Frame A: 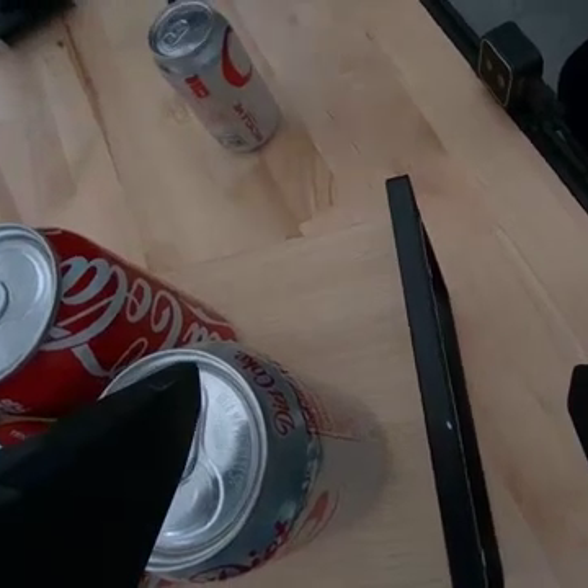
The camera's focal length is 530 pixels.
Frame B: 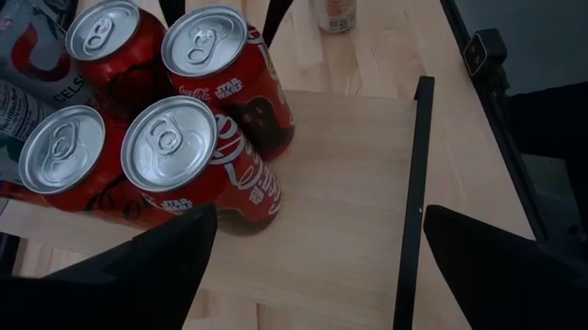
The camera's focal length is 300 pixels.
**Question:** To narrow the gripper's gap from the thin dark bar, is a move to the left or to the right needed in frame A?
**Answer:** Right

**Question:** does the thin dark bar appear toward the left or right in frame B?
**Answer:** Right

